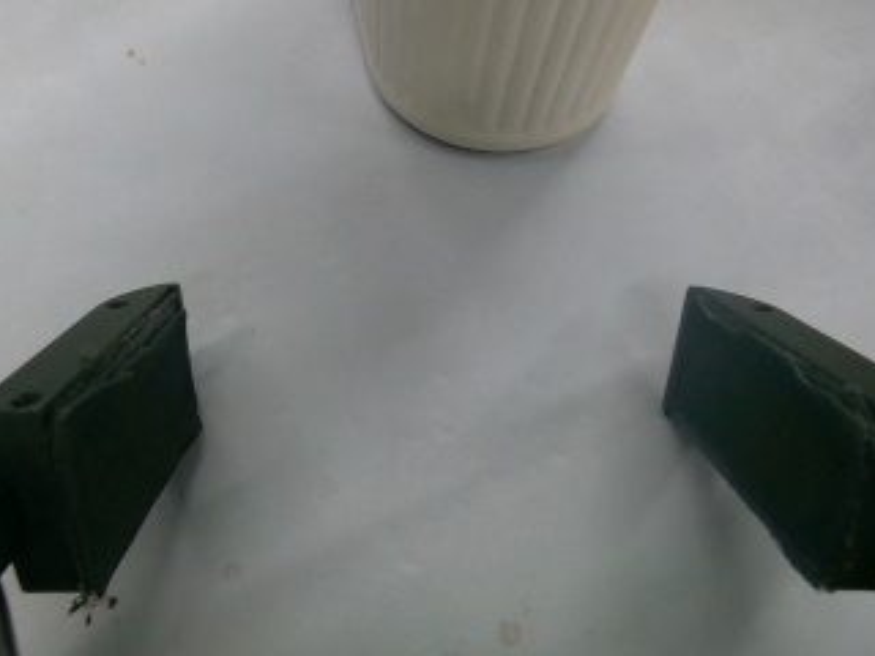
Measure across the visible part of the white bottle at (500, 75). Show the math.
Real span ≈ 5.0 cm
Opposite edges: (373, 75), (622, 75)
Span in pixels = 622 - 373 = 249 px
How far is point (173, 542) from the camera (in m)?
0.094
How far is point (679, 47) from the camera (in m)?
0.139
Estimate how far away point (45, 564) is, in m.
0.064
